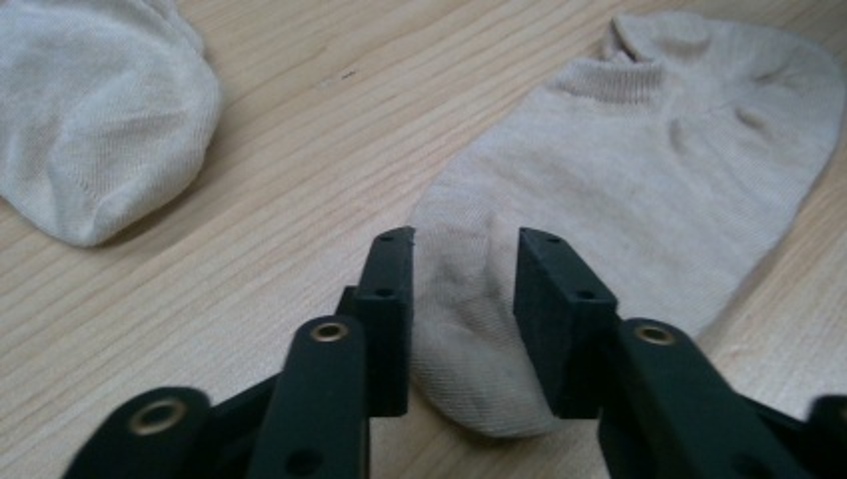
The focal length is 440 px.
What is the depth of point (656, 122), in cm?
14.1
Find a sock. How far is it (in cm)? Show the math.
Position in the image: (658, 156)
Edges: (521, 102), (710, 321)
Size in pixels = √((710 - 521)² + (321 - 102)²) = 289 px
Physical size ≈ 8.8 cm
Depth = focal length × physical size / size in pixels = 440 × 8.8 / 289 = 13.4 cm
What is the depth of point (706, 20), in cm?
16.2
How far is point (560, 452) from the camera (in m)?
0.09
